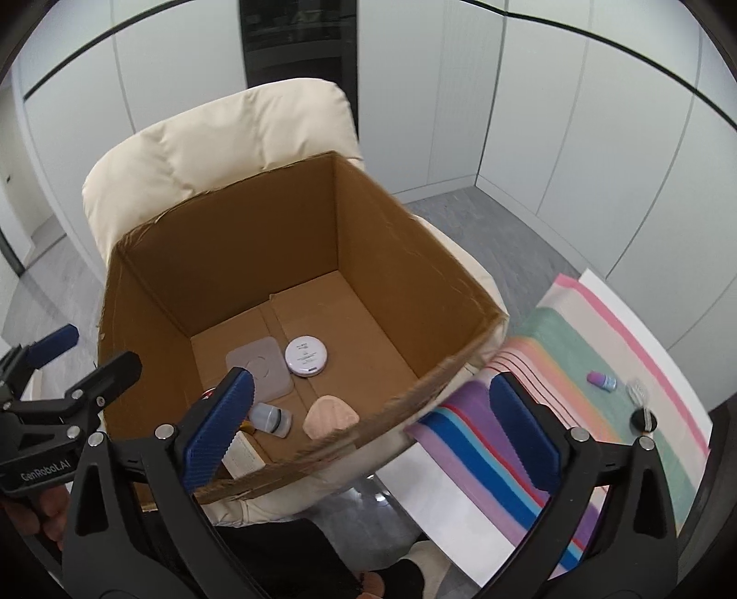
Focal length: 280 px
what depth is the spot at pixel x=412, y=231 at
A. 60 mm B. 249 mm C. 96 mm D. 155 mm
B. 249 mm
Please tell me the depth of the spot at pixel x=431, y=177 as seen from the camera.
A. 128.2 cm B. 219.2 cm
A. 128.2 cm
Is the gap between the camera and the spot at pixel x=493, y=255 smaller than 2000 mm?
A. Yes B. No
A. Yes
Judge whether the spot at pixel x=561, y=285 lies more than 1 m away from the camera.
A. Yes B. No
B. No
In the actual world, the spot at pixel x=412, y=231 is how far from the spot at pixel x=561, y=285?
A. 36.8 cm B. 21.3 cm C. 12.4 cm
A. 36.8 cm
